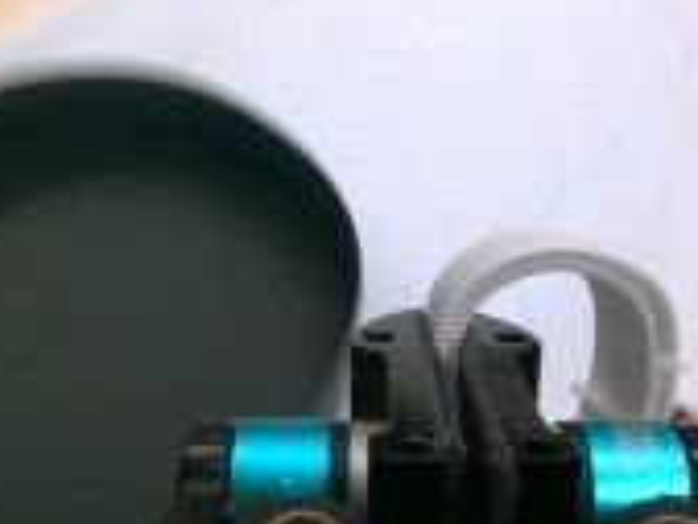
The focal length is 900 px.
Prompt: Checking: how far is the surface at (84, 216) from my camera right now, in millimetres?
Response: I'd estimate 286 millimetres.

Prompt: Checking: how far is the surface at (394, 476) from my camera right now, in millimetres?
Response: Maybe 81 millimetres.

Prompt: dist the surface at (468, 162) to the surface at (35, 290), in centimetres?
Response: They're about 14.8 centimetres apart.

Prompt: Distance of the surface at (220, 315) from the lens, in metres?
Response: It's about 0.267 metres away.

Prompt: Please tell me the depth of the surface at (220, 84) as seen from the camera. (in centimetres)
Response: 32.8 centimetres from the camera.

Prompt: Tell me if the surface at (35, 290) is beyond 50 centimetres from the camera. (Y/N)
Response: N.

